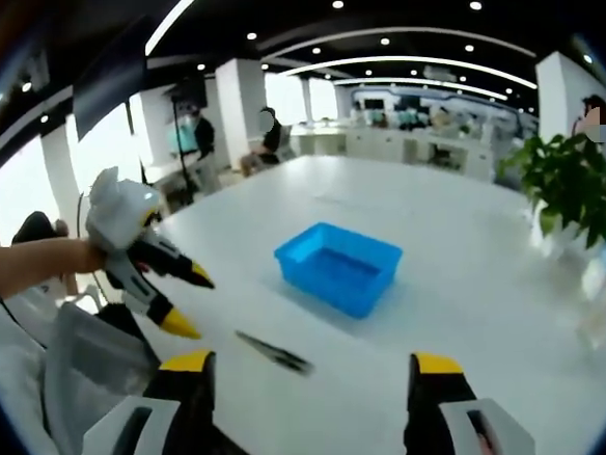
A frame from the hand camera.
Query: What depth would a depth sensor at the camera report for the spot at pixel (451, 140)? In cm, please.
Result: Approximately 210.2 cm.
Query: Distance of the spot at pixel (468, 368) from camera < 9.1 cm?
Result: No.
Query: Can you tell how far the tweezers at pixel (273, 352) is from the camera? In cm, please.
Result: Approximately 25.0 cm.
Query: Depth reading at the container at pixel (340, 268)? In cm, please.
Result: Approximately 38.1 cm.
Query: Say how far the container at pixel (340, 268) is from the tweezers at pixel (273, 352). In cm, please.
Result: Approximately 19.1 cm.
